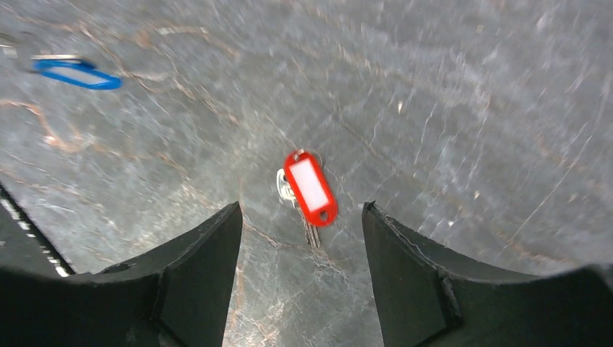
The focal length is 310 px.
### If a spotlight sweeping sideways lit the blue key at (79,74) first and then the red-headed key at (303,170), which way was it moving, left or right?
right

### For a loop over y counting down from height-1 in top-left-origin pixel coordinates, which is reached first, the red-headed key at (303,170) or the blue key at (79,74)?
the red-headed key

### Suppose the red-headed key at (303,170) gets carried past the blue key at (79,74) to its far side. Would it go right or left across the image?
left

